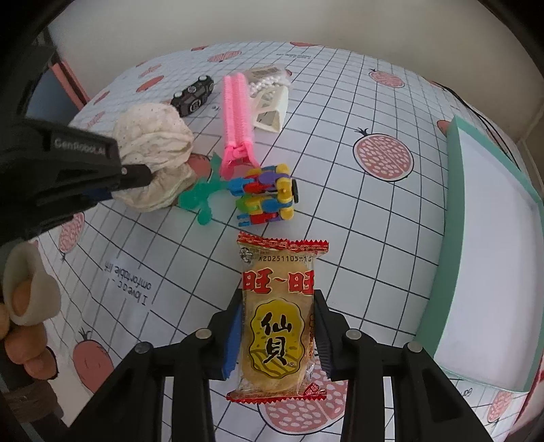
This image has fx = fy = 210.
Depth to the pink coil seen at <235, 118>, please.
(a) 152mm
(b) 77mm
(c) 39mm
(d) 298mm
-> a
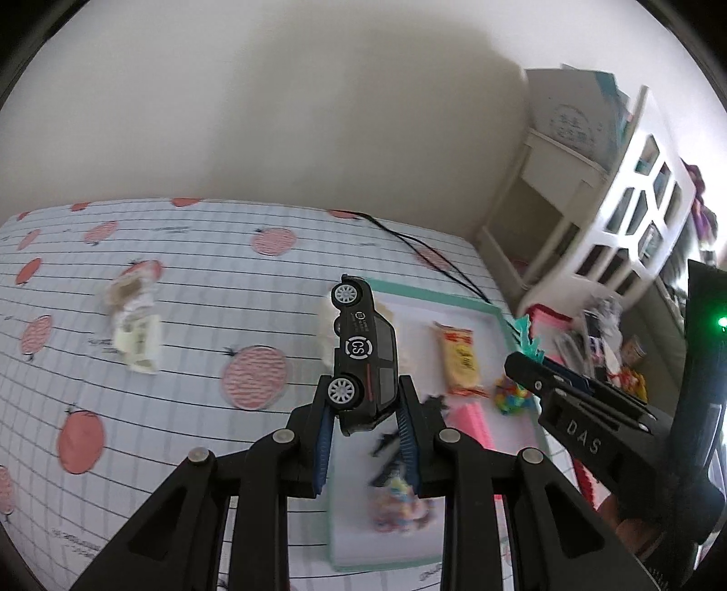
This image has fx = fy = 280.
Depth to the teal-rimmed white tray seen at <463, 306>, please.
(a) 363mm
(b) 571mm
(c) 1418mm
(d) 900mm
-> a
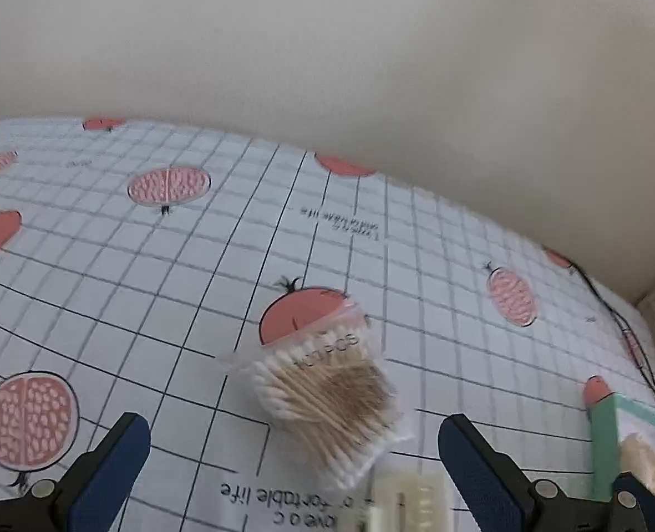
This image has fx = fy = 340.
Depth to the surface at <319, 300>, please.
(a) 35mm
(b) 119mm
(c) 222mm
(d) 64mm
-> c
